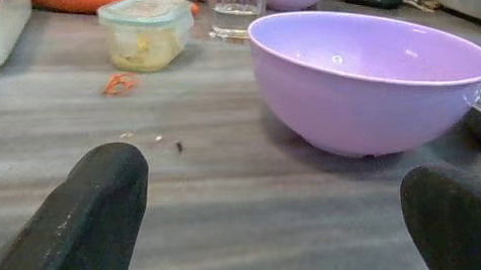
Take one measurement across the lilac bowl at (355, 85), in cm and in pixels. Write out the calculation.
Physical size ≈ 11.7 cm
Opposite edges: (255, 77), (478, 95)
Size in pixels = √((478 − 255)² + (95 − 77)²) = 224 px
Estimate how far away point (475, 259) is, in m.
0.076
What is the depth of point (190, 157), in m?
0.233
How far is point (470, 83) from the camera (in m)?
0.192
